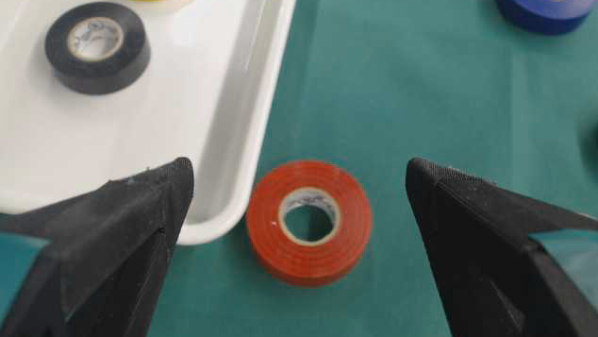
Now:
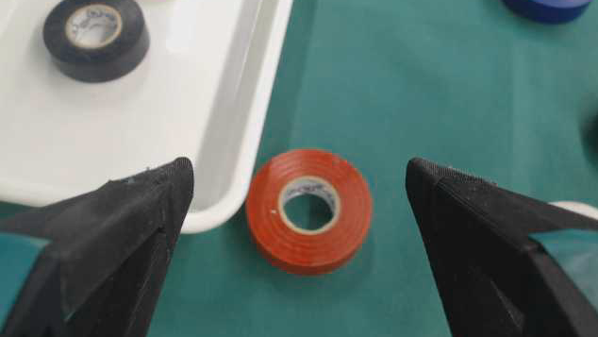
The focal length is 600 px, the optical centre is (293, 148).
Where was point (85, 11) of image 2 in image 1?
[86, 24]
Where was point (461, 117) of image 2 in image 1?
[461, 128]
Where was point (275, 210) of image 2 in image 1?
[276, 222]
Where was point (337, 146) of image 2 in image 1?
[337, 158]
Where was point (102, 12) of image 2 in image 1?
[103, 25]
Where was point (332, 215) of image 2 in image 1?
[332, 226]
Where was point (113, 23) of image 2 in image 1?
[114, 35]
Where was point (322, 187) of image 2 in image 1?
[322, 198]
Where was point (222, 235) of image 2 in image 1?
[222, 249]
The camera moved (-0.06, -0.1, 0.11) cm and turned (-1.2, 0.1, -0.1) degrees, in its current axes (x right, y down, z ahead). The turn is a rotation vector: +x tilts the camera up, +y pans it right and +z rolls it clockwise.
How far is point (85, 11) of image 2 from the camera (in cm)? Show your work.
In image 1: (86, 24)
Lens distortion: small
Corrected for the turn = (86, 24) rotated by (1.2, -0.1, 0.1) degrees = (84, 10)
Shift in x = 84 - 85 = -1 px, too small to triangulate
Estimated depth ≈ 41.0 cm
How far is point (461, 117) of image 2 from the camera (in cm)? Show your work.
In image 1: (461, 128)
Lens distortion: small
Corrected for the turn = (461, 128) rotated by (1.2, -0.1, 0.1) degrees = (460, 116)
Shift in x = 460 - 461 = -1 px, too small to triangulate
Estimated depth ≈ 40.7 cm
